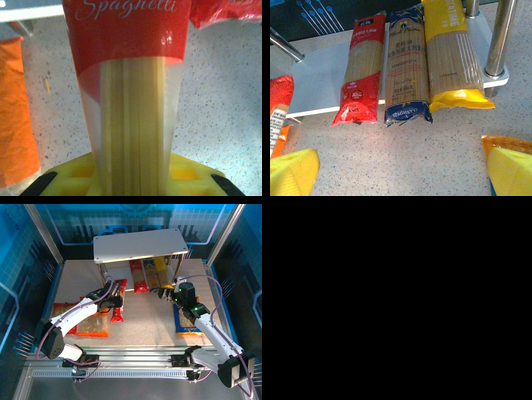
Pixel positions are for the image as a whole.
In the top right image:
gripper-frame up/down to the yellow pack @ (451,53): Up 0.8 cm.
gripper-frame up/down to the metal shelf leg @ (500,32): Up 5.0 cm.
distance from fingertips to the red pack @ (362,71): 25.3 cm.
